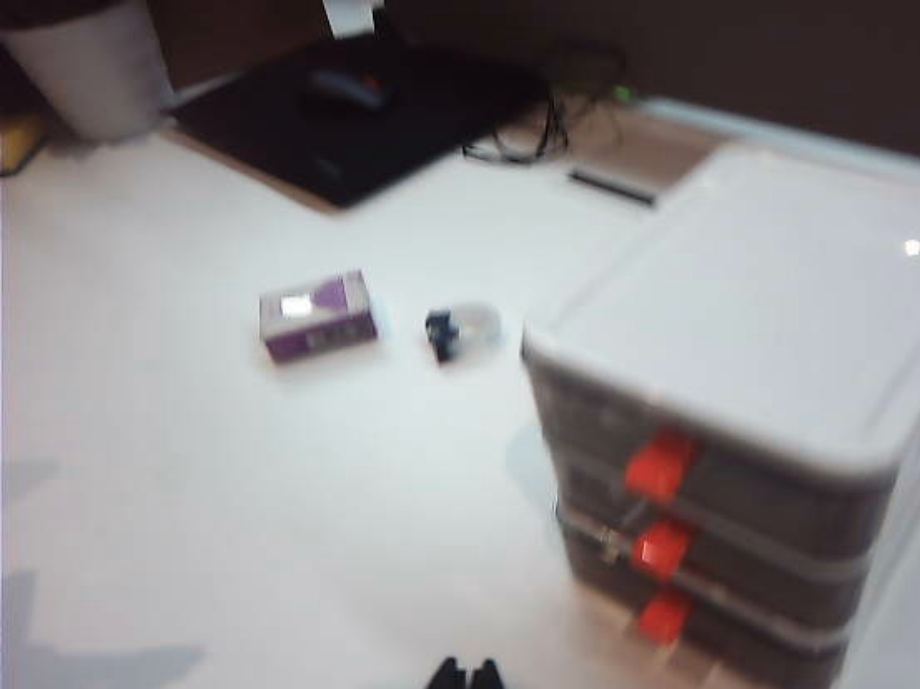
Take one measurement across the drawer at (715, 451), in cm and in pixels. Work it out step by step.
True size ≈ 20.7 cm
Edges: (647, 634), (822, 169)
Size in pixels = √((822 - 647)² + (634 - 169)²) = 497 px
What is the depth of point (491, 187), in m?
0.686
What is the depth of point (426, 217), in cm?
66.4
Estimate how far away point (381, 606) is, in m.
0.373
